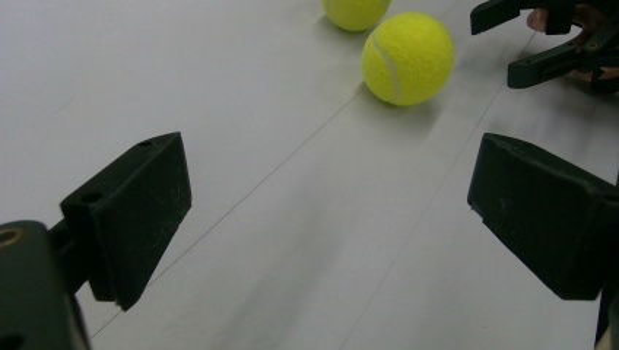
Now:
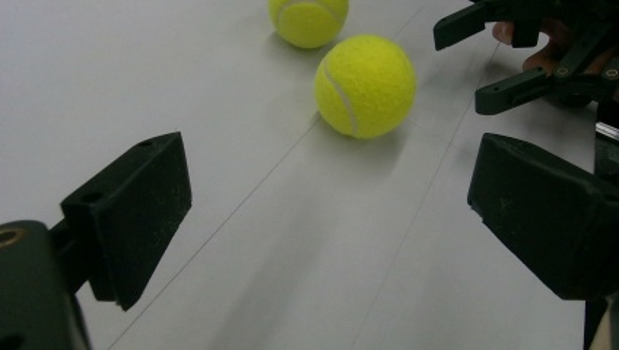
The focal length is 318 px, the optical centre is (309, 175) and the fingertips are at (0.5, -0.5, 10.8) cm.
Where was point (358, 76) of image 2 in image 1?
[403, 44]
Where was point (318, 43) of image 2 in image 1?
[365, 25]
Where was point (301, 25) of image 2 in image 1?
[350, 8]
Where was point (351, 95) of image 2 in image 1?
[396, 61]
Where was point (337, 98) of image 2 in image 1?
[384, 64]
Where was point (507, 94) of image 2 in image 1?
[538, 68]
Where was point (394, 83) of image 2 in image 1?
[436, 52]
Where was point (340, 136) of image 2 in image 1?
[381, 103]
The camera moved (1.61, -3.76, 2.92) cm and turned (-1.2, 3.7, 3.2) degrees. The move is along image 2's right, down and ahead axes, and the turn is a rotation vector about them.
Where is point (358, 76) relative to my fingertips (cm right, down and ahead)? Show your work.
Match in image 1: (403, 44)
Lens distortion: small
Without the rotation = (403, 44) rotated by (1.2, -3.7, -3.2) degrees = (374, 34)
Parallax in y = 34 - 76 = -42 px
Pixels from centre = 34 - 175 = -141 px
Depth = (focal length * move down - pixels from centre * move ahead) / parallax = (318 * (-3.76) - (-141) * 2.92) / (-42) = (-1195.68 - (-411.72)) / (-42) = -783.96 / (-42) = 18.7 cm
Right of the camera = (x - centre x) * depth / focal length = (358 - 309) * 18.7 / 318 = 2.9 cm
Down from the camera = (y - centre y) * depth / focal length = (76 - 175) * 18.7 / 318 = -5.8 cm
Offset = (right, down, depth) - fingertips = (2.9, -5.8, 18.7) - (0.5, -0.5, 10.8) = (2.4, -5.3, 7.9) cm
Between the fingers? no
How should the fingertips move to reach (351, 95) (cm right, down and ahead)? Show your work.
Match in image 1: (396, 61)
Lens distortion: small
Without the rotation = (396, 61) rotated by (1.2, -3.7, -3.2) degrees = (368, 51)
Parallax in y = 51 - 95 = -44 px
Pixels from centre = 51 - 175 = -124 px
Depth = (focal length * move down - pixels from centre * move ahead) / parallax = (318 * (-3.76) - (-124) * 2.92) / (-44) = (-1195.68 - (-362.08)) / (-44) = -833.6 / (-44) = 18.9 cm
Right of the camera = (x - centre x) * depth / focal length = (351 - 309) * 18.9 / 318 = 2.5 cm
Down from the camera = (y - centre y) * depth / focal length = (95 - 175) * 18.9 / 318 = -4.8 cm
Offset = (right, down, depth) - fingertips = (2.5, -4.8, 18.9) - (0.5, -0.5, 10.8) = (2.0, -4.3, 8.1) cm
Between the fingers? no
